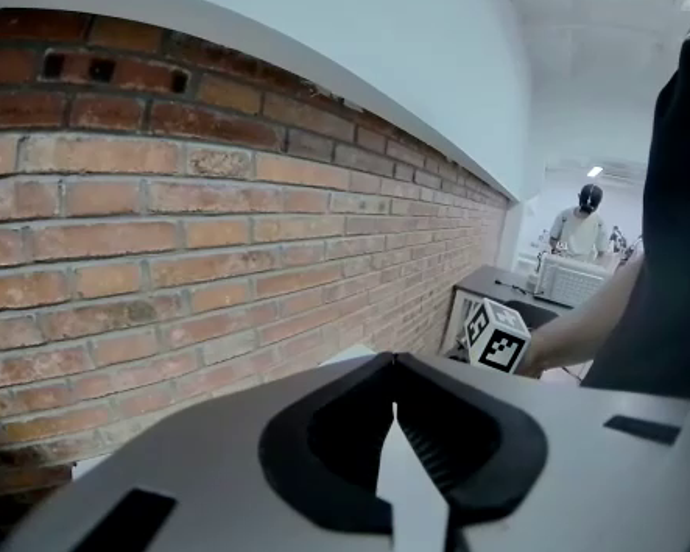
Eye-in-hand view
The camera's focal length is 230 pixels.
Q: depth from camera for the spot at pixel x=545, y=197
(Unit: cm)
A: 320.7cm.
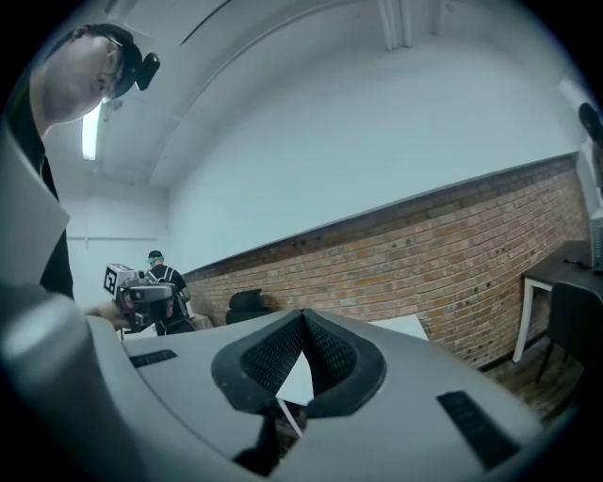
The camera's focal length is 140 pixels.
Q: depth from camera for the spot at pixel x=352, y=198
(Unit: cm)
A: 73.2cm.
